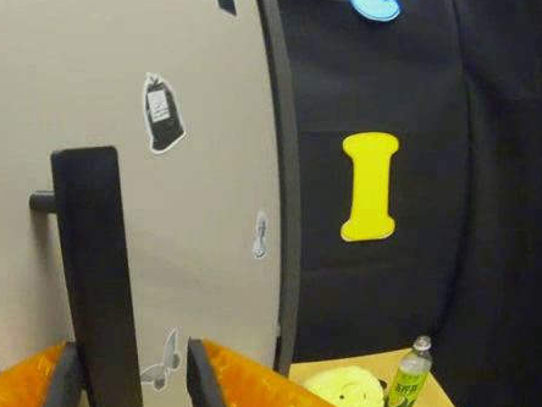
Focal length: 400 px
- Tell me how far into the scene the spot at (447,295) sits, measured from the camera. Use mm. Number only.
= 1088
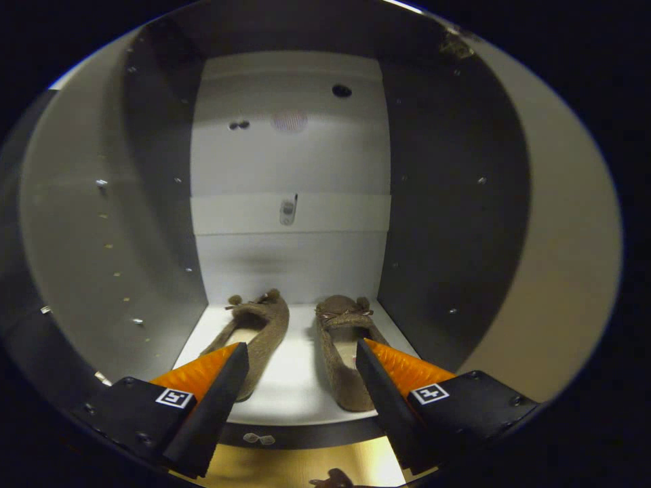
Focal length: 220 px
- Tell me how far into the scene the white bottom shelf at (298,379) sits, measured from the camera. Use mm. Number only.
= 215
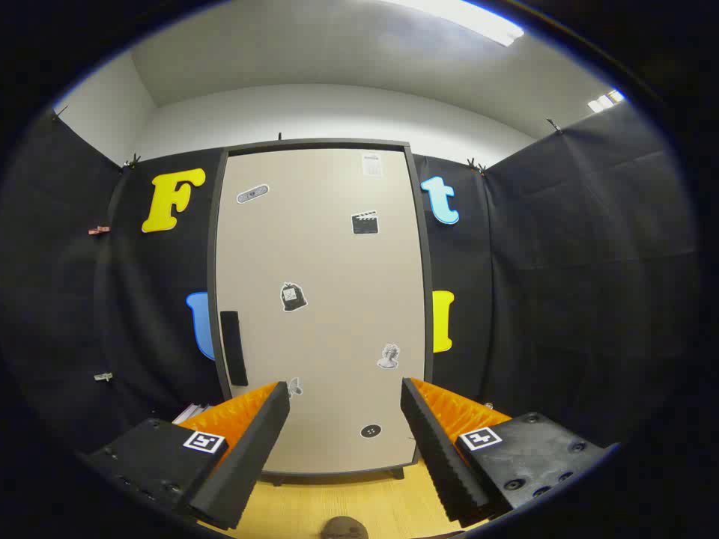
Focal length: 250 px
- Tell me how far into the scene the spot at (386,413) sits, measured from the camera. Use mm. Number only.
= 370
